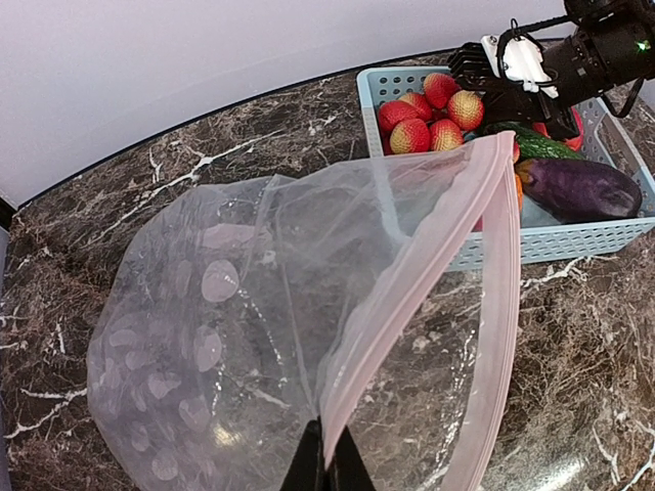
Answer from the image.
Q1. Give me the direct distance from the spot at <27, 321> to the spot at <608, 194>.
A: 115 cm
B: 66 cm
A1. B

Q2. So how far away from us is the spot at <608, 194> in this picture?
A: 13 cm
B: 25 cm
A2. B

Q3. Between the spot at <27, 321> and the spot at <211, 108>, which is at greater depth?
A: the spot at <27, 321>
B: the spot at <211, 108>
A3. B

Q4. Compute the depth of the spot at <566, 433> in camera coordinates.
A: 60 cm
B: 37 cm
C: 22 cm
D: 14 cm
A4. C

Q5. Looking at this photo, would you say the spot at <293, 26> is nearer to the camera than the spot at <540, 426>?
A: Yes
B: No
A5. B

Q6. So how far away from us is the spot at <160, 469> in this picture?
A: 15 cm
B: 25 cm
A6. B

